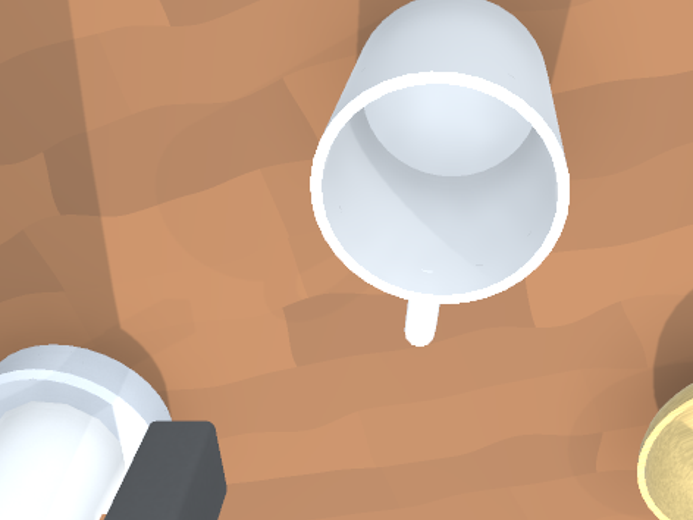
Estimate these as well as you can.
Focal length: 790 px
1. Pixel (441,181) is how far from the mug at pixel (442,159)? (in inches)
0.3 inches
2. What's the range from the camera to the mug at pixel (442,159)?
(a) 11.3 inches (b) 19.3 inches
(a)
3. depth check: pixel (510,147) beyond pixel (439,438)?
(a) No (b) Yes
(a)
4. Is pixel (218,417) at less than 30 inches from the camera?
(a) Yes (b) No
(a)
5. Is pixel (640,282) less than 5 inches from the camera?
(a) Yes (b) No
(b)
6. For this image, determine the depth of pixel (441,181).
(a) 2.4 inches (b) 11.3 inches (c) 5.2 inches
(b)
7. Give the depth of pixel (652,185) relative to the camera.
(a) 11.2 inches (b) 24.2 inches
(a)
